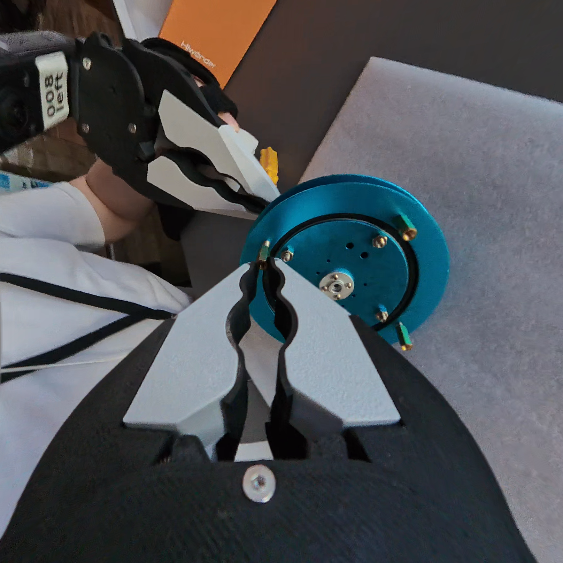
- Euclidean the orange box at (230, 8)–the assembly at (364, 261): 29.1 cm.
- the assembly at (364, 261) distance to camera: 16.1 cm.
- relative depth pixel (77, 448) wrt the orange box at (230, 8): -21.8 cm.
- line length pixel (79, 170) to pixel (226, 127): 335.1 cm.
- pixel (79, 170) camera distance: 268.7 cm.
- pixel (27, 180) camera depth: 230.9 cm.
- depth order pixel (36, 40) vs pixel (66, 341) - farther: Pixel (66, 341).
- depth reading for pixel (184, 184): 19.7 cm.
